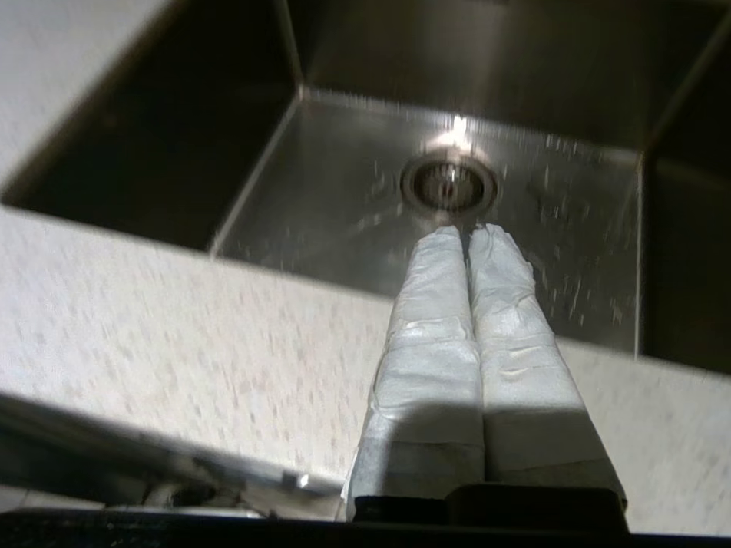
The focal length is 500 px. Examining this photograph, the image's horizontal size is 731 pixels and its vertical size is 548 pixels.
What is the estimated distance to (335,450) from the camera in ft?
0.782

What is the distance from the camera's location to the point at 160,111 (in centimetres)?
47.3

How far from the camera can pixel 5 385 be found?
27.0 centimetres

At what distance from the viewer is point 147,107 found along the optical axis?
0.458m

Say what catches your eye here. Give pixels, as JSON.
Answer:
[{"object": "round strainer drain", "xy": [448, 184]}]

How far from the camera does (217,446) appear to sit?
245 mm

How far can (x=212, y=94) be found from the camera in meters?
0.545
